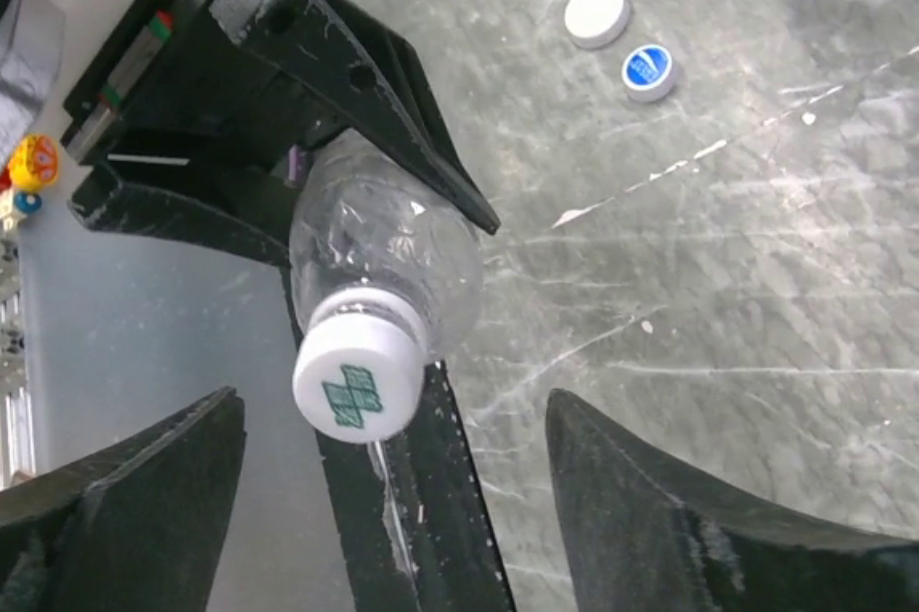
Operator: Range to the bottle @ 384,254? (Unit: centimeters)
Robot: 17.3 cm
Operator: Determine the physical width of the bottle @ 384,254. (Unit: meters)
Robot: 0.058 m
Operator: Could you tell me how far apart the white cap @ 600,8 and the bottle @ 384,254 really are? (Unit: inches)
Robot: 12.8 in
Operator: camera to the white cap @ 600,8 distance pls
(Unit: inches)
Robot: 16.0 in
